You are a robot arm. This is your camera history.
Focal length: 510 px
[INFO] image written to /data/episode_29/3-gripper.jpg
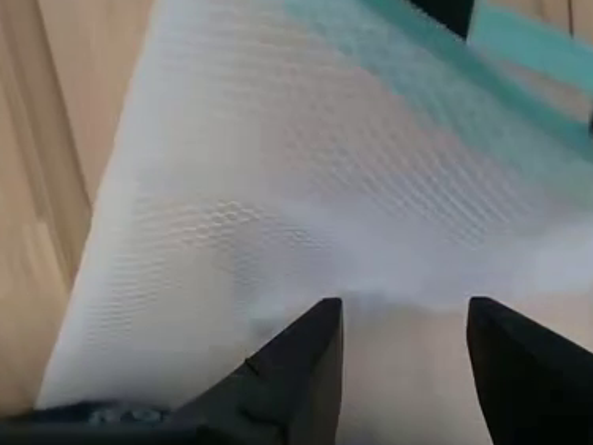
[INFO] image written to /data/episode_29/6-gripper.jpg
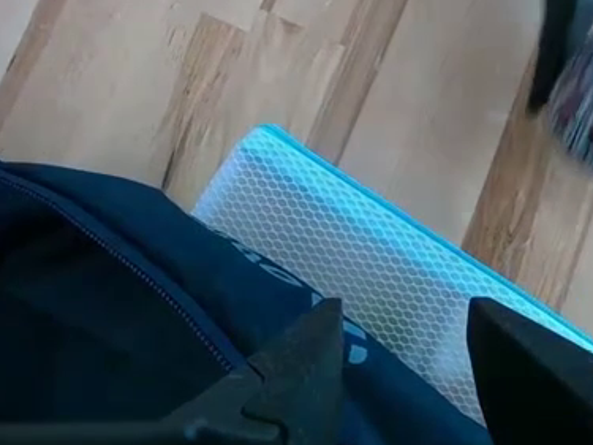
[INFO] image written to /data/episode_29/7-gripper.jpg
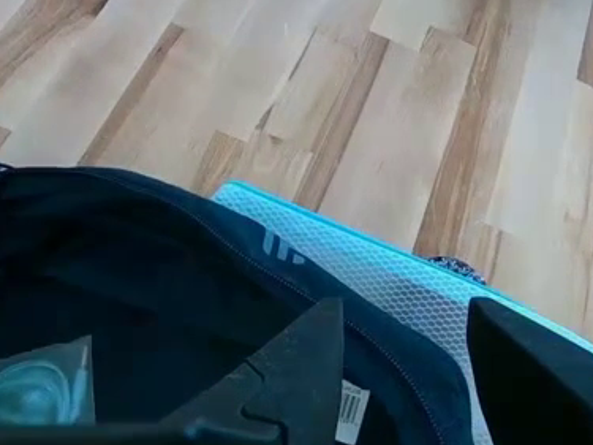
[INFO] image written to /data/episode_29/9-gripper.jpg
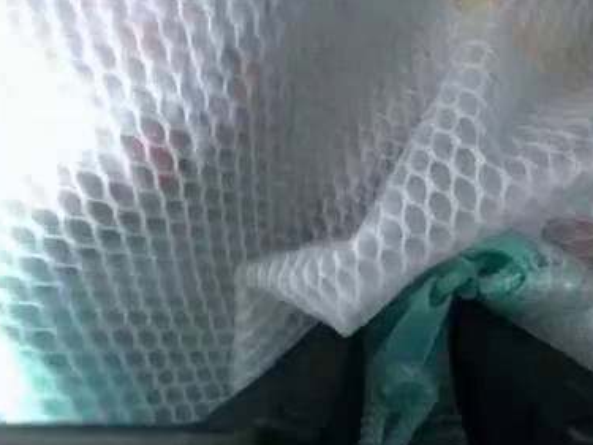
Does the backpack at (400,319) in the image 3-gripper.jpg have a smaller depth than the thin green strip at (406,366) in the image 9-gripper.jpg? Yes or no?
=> No.
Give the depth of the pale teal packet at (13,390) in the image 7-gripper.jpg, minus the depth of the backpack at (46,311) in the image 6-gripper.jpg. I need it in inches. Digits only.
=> 2.0
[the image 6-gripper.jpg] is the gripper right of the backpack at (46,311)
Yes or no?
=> Yes.
